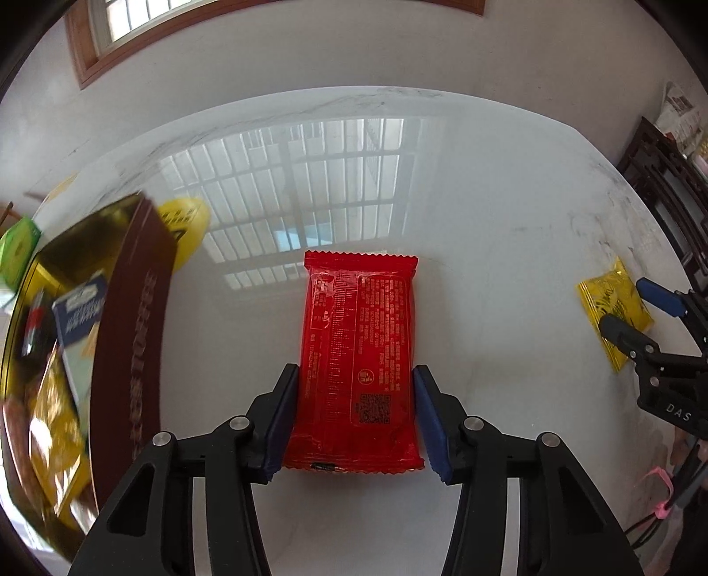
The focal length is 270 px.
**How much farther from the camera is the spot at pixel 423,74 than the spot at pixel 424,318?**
59.4 centimeters

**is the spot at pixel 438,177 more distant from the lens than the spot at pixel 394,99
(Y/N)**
N

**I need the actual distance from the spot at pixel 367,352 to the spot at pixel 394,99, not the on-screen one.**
36.8 centimeters

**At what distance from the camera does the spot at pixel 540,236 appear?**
17.7 centimeters

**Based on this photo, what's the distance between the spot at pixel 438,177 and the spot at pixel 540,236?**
9.8 centimeters

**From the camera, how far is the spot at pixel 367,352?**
11.2 centimeters

